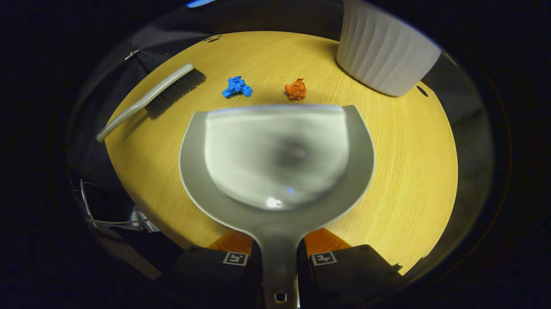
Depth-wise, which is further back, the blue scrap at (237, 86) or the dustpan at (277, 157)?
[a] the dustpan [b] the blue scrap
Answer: [b]
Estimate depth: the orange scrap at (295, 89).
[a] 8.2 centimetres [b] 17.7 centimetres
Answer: [b]
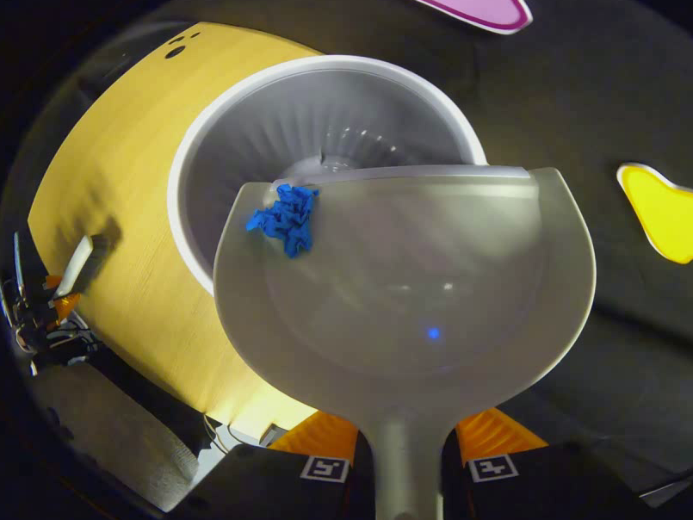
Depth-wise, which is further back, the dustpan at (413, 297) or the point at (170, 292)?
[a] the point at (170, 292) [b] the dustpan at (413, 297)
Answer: [a]
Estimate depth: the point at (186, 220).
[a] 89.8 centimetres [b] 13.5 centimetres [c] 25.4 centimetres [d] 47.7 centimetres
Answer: [b]
